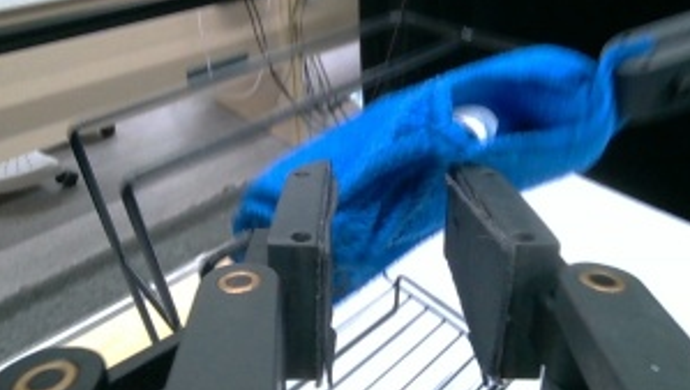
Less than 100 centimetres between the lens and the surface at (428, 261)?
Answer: Yep.
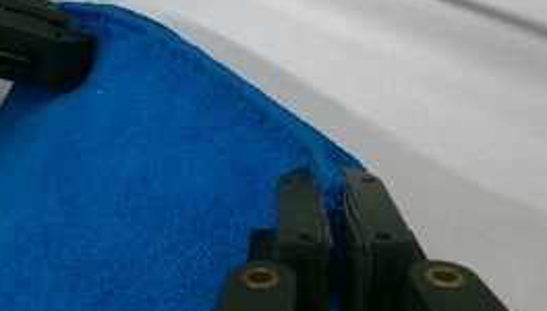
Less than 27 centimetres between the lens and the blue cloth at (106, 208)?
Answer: Yep.
